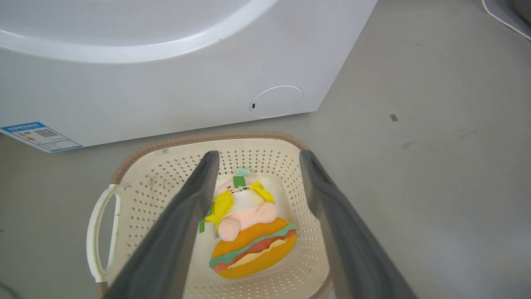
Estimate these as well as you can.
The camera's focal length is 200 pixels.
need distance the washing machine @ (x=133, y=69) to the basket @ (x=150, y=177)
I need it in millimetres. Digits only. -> 174
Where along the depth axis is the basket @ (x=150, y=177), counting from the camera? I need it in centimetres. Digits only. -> 34.2
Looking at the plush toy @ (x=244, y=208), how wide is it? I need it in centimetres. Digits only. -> 11.9
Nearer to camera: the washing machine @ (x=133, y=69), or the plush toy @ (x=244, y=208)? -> washing machine
